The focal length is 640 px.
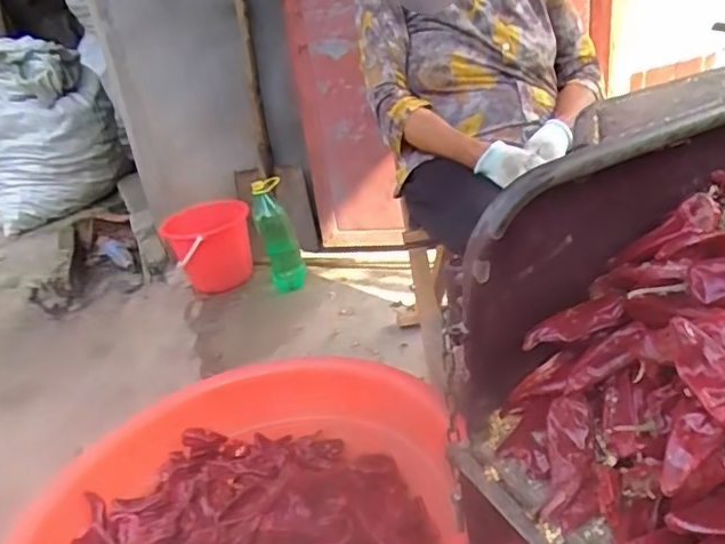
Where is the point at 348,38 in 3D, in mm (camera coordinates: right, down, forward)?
(-33, -576, 1575)

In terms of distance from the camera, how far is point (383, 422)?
102.3 cm

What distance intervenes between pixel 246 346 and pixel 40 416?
17.40 inches

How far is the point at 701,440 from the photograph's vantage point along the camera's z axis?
1.220 feet

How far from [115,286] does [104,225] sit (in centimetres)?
38.9

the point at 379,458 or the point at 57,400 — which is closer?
the point at 379,458

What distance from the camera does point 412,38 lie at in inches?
42.59

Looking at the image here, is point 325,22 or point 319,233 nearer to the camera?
point 325,22

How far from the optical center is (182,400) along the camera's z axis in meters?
1.019

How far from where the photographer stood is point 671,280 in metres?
0.456

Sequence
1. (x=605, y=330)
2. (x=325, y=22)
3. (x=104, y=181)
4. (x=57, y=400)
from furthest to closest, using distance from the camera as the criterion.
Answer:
(x=104, y=181) > (x=325, y=22) > (x=57, y=400) > (x=605, y=330)

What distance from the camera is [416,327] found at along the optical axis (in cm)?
148.1

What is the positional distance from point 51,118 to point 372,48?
1.530 metres

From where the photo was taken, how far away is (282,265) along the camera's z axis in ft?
5.618

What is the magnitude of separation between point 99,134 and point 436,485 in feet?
6.232

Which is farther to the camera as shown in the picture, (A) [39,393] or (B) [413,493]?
(A) [39,393]

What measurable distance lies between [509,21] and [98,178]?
1.743 metres

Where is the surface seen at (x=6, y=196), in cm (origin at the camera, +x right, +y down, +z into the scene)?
(-119.3, -25.5, 220.4)

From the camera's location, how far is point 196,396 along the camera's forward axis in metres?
1.026

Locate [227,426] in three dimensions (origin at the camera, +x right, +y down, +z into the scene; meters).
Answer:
(-0.216, 0.249, 1.039)

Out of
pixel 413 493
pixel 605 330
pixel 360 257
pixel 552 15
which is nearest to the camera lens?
pixel 605 330

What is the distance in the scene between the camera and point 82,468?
35.03 inches

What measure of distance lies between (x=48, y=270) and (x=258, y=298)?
0.702m
